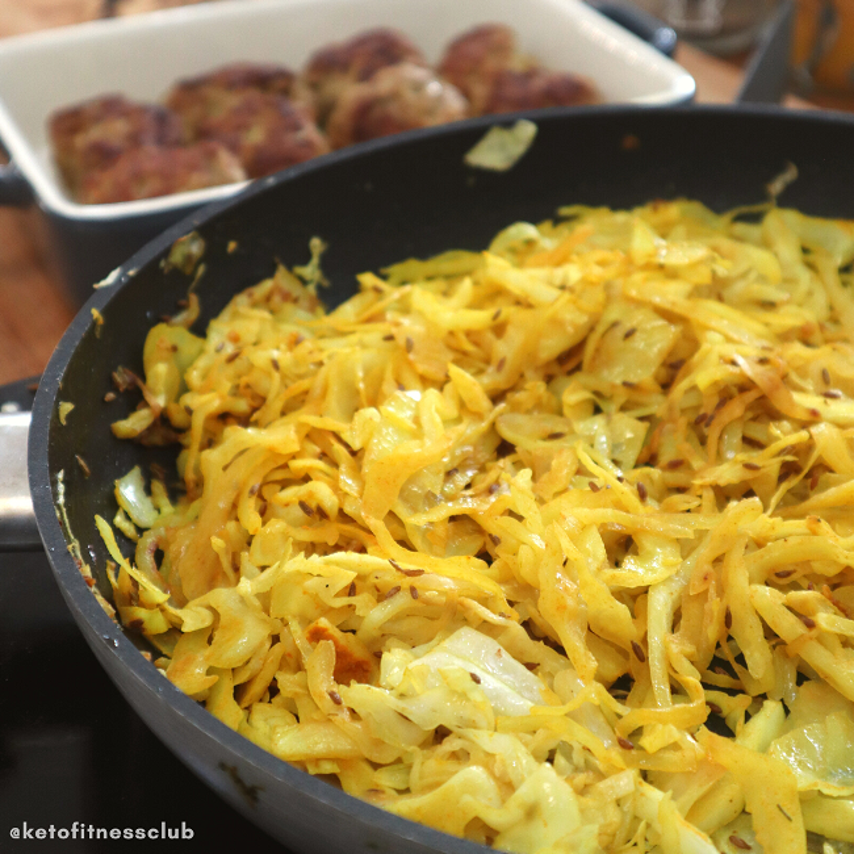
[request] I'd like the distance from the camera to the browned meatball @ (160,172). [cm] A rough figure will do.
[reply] Close to 57 centimeters.
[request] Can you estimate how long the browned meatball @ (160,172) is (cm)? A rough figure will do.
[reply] 6 centimeters end to end.
